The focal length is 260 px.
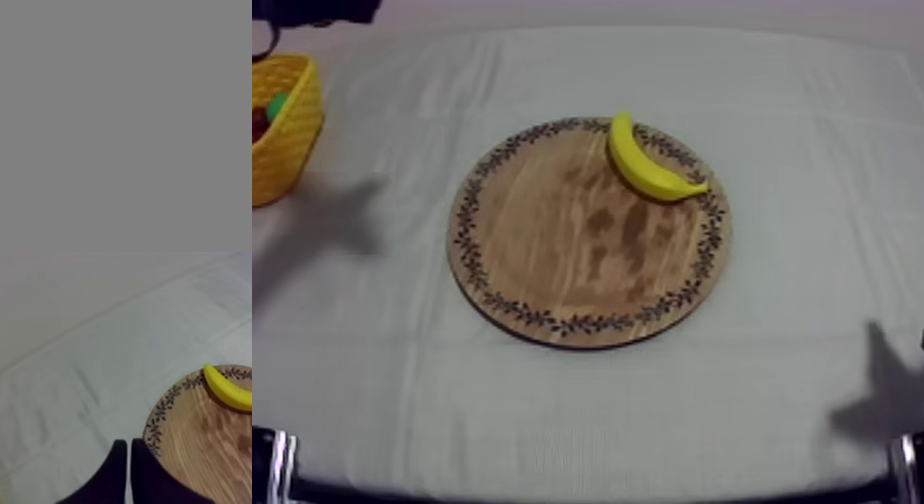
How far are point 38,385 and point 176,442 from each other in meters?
0.317

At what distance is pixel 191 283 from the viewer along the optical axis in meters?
0.635

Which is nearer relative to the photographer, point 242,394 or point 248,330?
point 242,394

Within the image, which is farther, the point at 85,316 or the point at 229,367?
the point at 85,316

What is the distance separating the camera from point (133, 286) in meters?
0.599

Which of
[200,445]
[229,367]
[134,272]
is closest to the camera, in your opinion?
[200,445]

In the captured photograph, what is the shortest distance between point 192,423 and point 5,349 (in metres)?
0.408

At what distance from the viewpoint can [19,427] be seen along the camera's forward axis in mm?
501

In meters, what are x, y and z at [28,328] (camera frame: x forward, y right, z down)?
(0.518, -0.207, -0.107)

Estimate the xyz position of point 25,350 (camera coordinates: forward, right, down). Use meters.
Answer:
(0.543, -0.223, -0.062)

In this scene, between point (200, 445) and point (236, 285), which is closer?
point (200, 445)

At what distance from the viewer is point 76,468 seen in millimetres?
439

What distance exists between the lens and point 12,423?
508 millimetres

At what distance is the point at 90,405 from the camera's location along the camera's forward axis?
50.1 cm

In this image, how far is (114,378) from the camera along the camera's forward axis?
526 millimetres

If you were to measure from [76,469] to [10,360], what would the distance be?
0.279m

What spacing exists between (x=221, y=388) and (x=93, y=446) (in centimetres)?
25.3

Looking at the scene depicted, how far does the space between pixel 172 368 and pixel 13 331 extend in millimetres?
339

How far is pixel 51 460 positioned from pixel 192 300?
1.605 feet

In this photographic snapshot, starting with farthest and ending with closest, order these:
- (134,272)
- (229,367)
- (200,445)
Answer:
(134,272) → (229,367) → (200,445)

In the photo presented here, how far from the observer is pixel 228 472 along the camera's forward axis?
15.24 inches

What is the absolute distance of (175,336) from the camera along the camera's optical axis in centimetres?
56.2

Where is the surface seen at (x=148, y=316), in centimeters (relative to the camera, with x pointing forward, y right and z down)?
(60.1, 5.5, -14.7)
